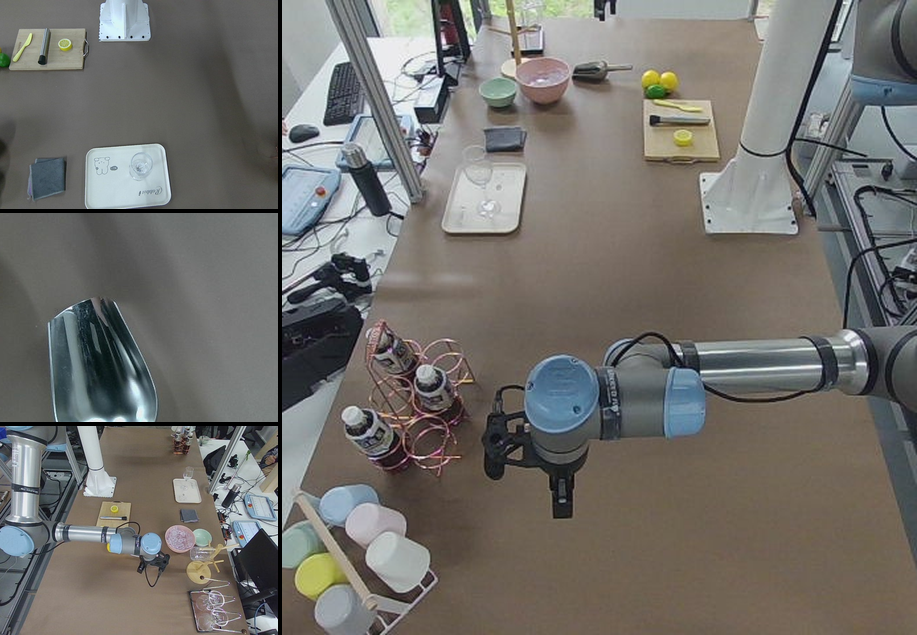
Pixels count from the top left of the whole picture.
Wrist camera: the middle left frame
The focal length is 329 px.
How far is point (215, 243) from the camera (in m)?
0.298
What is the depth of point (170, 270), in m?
0.306
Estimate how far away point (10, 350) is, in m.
0.339
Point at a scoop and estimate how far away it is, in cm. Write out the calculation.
Pixel: (103, 388)
Endpoints: (53, 409), (156, 399)
Span in the image = sqrt((156 - 53)^2 + (409 - 399)^2) = 103 px
True span ≈ 9.6 cm
Depth = focal length * true span / span in the image = 329 * 9.6 / 103 = 30.7 cm
